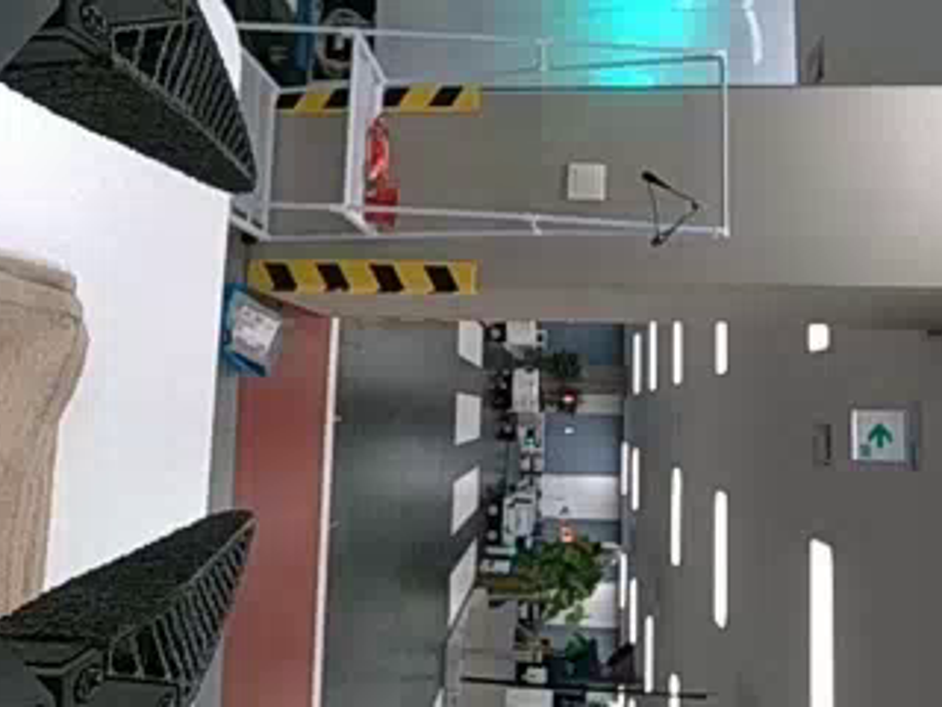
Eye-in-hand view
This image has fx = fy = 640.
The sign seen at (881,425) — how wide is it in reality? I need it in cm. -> 25.6 centimeters
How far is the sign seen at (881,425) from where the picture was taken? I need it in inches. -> 111.8 inches
